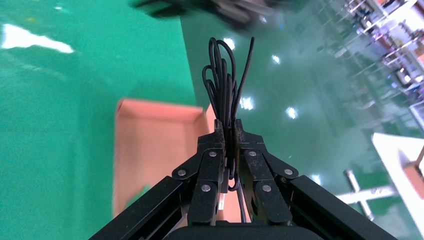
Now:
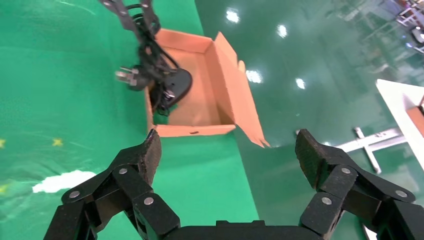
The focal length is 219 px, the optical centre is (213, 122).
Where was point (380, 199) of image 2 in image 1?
on the gripper
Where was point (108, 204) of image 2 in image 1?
on the gripper
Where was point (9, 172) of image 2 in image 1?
out of view
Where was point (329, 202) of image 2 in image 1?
on the gripper
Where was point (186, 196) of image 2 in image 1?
out of view
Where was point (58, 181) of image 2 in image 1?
out of view
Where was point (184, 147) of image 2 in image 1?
hidden
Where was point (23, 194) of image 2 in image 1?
out of view
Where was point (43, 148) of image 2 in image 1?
out of view
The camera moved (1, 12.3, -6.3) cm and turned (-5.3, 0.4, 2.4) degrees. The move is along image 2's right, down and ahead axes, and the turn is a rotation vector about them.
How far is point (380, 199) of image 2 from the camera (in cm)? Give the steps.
Match in image 1: it moves with the camera, so can't triangulate
Estimated depth ≈ 9.1 cm
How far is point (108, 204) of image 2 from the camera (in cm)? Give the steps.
Match in image 1: it moves with the camera, so can't triangulate
Estimated depth ≈ 9.6 cm
